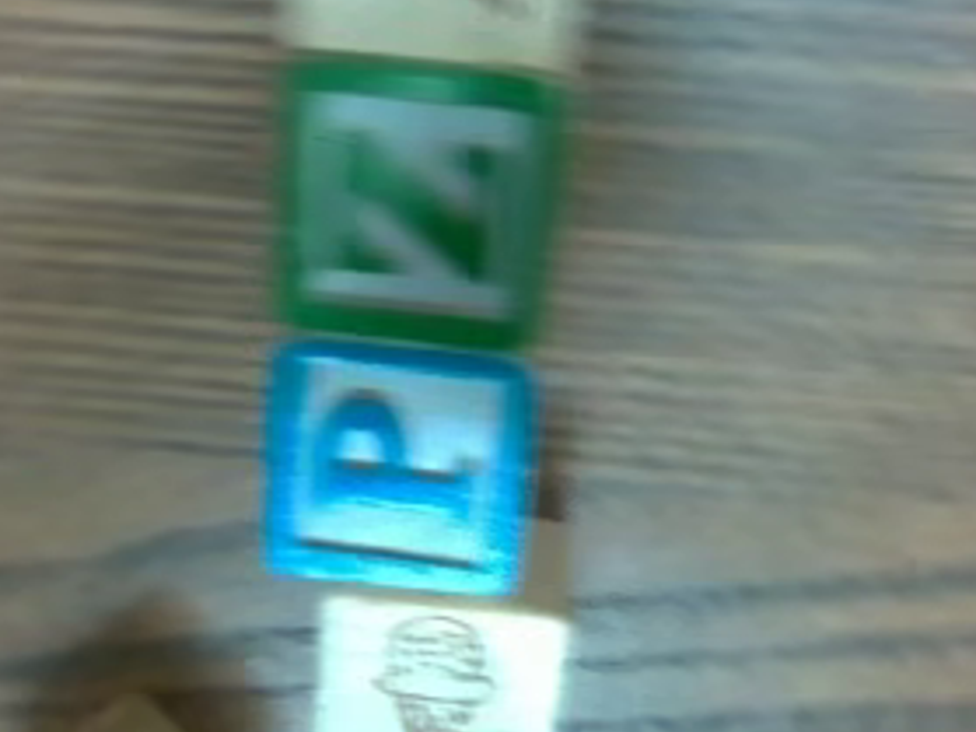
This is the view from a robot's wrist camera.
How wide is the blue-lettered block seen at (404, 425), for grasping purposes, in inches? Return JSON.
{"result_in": 1.2}
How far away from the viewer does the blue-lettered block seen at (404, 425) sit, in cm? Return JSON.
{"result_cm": 13.0}
